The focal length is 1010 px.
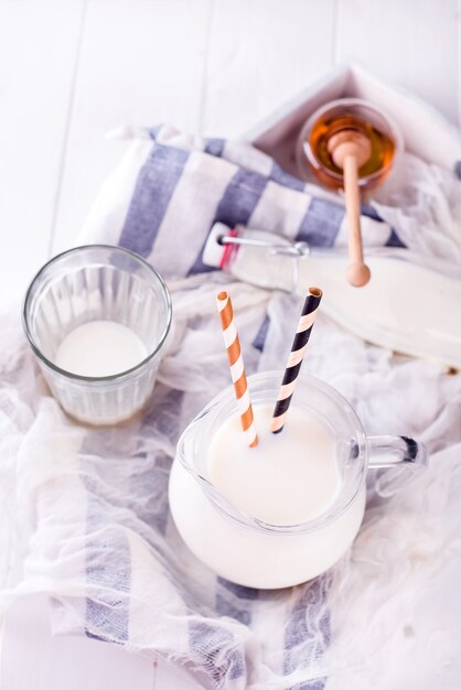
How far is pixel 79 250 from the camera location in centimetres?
85

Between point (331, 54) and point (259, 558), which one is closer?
point (259, 558)

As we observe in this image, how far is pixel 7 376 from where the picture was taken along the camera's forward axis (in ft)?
2.79

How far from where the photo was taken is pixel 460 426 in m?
0.89

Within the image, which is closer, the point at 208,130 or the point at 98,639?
the point at 98,639

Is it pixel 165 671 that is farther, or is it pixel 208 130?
pixel 208 130

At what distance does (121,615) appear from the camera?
777mm

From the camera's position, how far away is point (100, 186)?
1.02 metres

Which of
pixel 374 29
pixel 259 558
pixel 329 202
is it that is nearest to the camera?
pixel 259 558

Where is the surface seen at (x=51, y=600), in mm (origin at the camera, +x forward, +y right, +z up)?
(786, -139, -199)

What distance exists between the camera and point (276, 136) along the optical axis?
979 millimetres

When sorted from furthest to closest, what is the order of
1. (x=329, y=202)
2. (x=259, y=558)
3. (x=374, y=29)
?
(x=374, y=29)
(x=329, y=202)
(x=259, y=558)

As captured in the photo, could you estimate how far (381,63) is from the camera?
1.09m

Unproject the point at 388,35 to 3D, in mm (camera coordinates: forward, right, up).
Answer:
(1104, 173, 338)

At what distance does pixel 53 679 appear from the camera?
802 millimetres

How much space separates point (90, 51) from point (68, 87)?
50 mm

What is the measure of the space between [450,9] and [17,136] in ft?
1.62

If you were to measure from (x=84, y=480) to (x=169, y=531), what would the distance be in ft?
0.29

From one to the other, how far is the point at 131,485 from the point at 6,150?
39 centimetres

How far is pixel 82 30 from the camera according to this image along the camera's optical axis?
1087 millimetres

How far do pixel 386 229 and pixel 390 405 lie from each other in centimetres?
16

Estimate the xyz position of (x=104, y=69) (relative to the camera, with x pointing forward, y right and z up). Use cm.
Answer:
(107, -13, 29)

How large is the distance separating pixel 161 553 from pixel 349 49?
59cm
